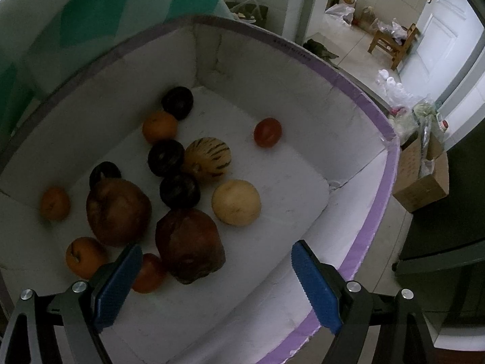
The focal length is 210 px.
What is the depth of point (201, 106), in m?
0.262
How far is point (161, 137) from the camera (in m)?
0.222
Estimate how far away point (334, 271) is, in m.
0.075
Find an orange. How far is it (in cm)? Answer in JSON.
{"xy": [55, 203], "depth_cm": 18.7}
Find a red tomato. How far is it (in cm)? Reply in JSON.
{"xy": [267, 132], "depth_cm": 22.0}
